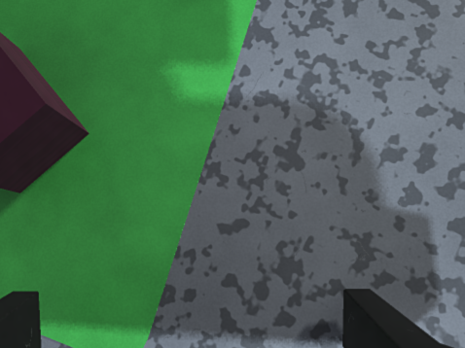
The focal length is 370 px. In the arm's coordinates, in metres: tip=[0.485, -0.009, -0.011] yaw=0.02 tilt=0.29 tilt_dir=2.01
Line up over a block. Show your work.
Block: at (11, 113)
Spot straight below the gripper: (197, 313)
Offset right in the picture ≈ -0.059 m
Offset up in the picture ≈ 0.070 m
Picture right, in the arm's axes = (cos(yaw), sin(yaw)) = (cos(0.02), sin(0.02)) = (1.000, 0.020)
Picture up, in the arm's axes = (-sin(yaw), cos(yaw)) = (-0.020, 1.000)
Move = offset right * picture right + offset up * picture up = -0.059 * (1.000, 0.020) + 0.070 * (-0.020, 1.000) = (-0.060, 0.069) m
New position = tip + move = (0.485, -0.009) + (-0.060, 0.069) = (0.425, 0.060) m
Distance to move = sqrt((-0.060)^2 + 0.069^2) = 0.091 m
Lined up already (within 0.02 m)? 0.091 >= 0.02, so no
